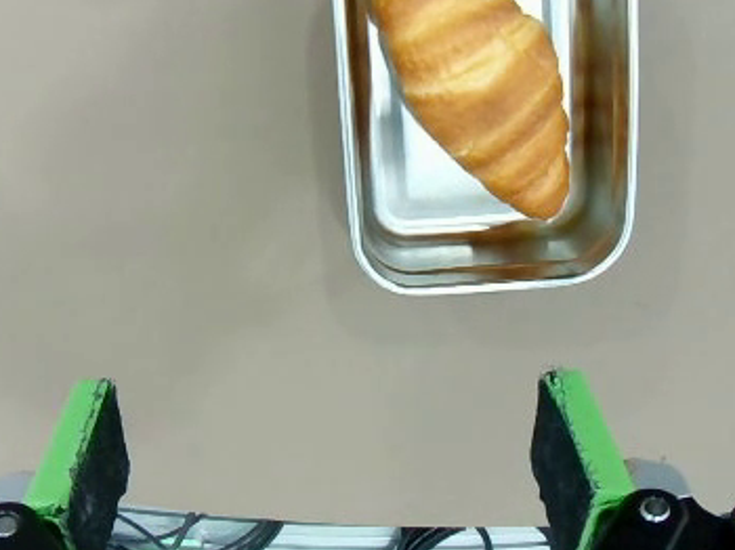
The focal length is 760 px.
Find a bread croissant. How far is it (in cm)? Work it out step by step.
Pixel: (475, 64)
Edge pixels: (422, 125), (530, 17)
Size in the image = √((530 − 422)² + (125 − 17)²) = 153 px
True size ≈ 6.7 cm
Depth = focal length × true size ÷ size in the image = 760 × 6.7 ÷ 153 = 33.3 cm
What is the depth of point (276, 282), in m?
0.392
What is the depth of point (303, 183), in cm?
37.7
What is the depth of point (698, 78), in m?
0.352
